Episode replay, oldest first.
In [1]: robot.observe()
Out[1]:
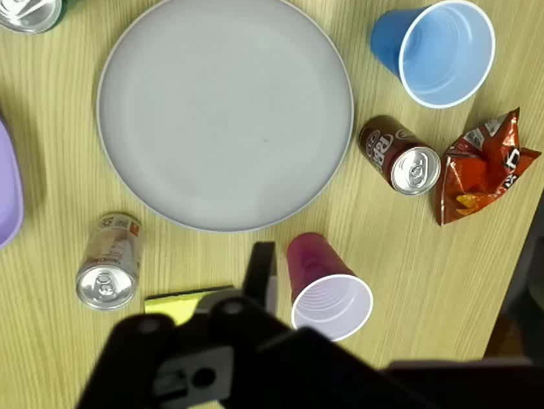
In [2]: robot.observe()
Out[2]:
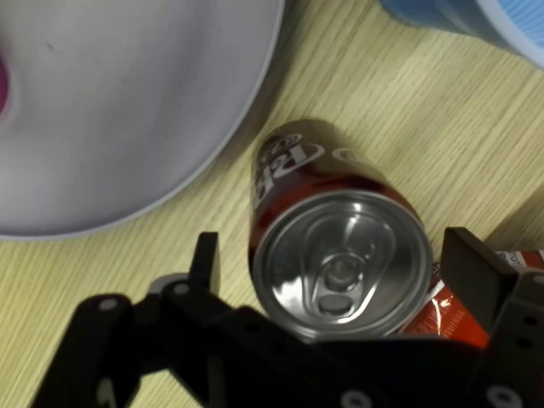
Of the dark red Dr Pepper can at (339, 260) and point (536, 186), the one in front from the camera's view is the dark red Dr Pepper can at (339, 260).
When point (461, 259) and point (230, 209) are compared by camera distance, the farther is point (230, 209).
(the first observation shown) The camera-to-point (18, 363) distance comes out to 62.6 cm.
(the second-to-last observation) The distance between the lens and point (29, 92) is 48.5 cm.
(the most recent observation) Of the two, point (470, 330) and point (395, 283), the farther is point (470, 330).
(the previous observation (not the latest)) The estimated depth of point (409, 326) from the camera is 70.8 cm.
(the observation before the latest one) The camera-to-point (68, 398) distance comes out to 66.6 cm.
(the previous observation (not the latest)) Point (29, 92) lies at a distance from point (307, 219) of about 32.4 cm.
